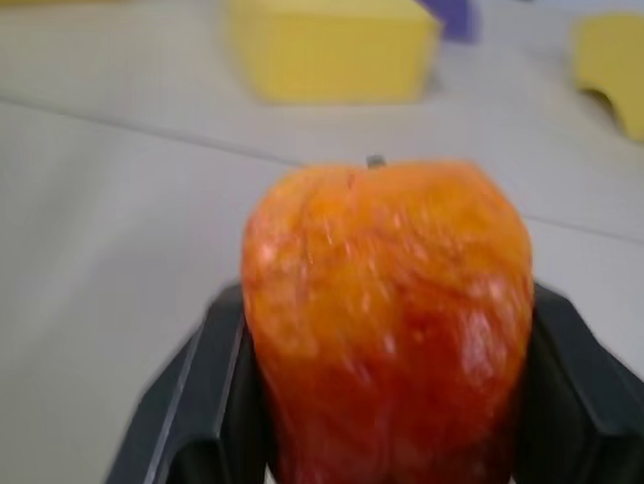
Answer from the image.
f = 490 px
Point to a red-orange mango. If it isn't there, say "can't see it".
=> x=387, y=344
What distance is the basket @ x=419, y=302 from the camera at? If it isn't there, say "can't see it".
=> can't see it
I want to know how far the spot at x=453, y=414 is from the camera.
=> Its depth is about 0.059 m.
